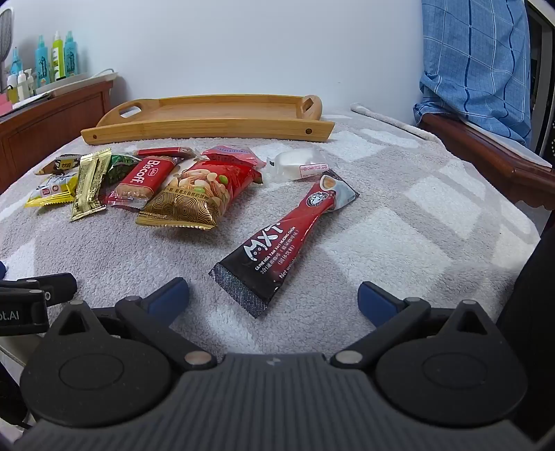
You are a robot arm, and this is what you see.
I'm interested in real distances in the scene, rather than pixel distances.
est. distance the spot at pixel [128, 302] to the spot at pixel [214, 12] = 0.787 m.
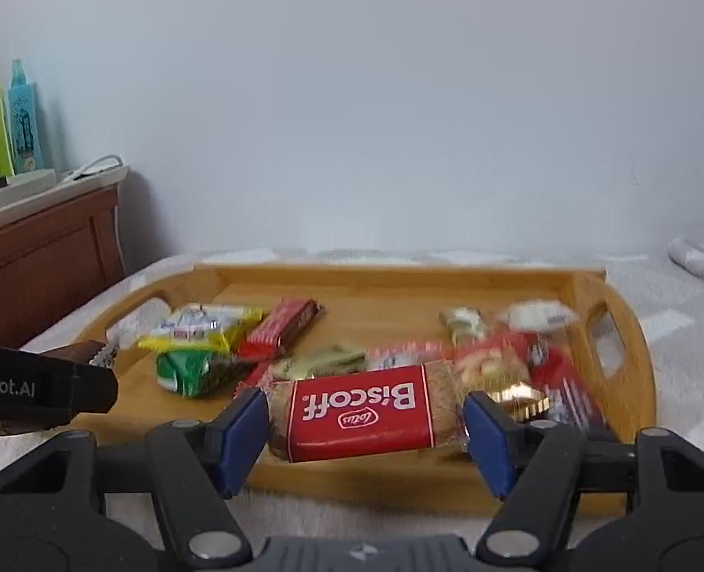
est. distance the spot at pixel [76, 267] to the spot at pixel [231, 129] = 0.273 m.
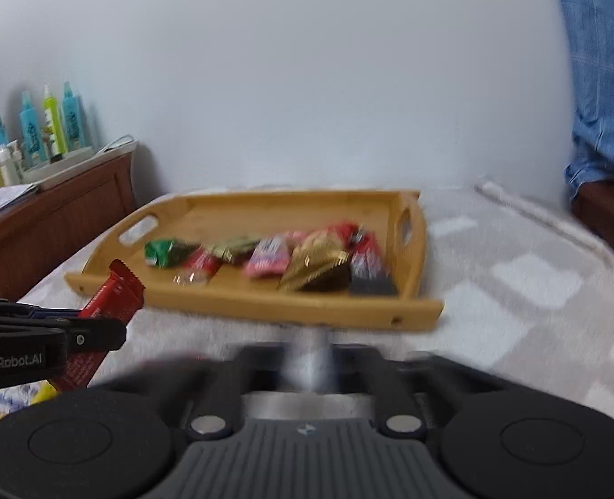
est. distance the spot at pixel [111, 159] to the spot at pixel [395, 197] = 0.580 m.
